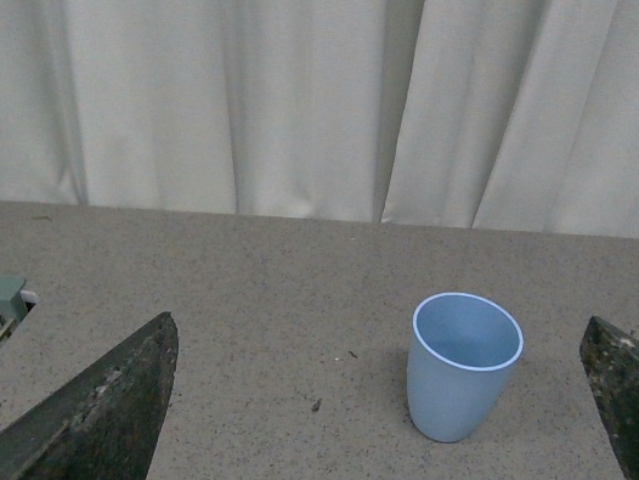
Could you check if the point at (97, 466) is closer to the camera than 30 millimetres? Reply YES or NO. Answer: NO
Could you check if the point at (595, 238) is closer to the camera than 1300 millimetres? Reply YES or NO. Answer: YES
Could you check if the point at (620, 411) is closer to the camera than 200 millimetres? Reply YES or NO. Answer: YES
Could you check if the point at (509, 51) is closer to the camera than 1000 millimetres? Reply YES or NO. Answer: YES
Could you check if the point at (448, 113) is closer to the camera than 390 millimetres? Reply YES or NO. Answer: NO
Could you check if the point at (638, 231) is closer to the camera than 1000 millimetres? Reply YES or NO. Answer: YES
